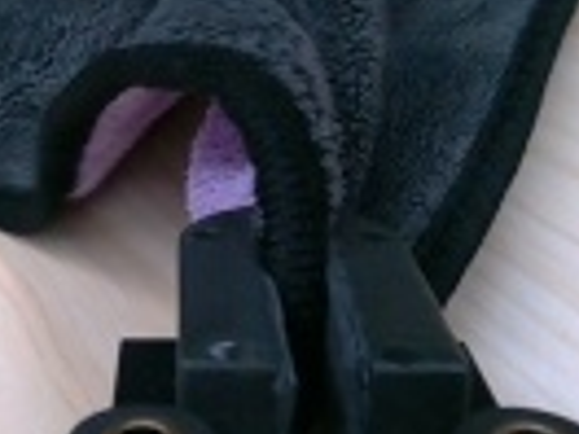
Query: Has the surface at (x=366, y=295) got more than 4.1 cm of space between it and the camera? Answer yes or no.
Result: Yes
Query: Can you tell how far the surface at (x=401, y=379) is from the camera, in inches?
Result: 3.2 in
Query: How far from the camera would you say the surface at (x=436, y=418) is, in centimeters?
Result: 8.2 cm
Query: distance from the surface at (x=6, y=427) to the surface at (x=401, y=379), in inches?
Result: 4.7 in
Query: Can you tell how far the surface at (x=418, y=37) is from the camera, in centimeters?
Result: 21.8 cm
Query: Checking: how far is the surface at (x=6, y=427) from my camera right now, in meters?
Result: 0.178 m
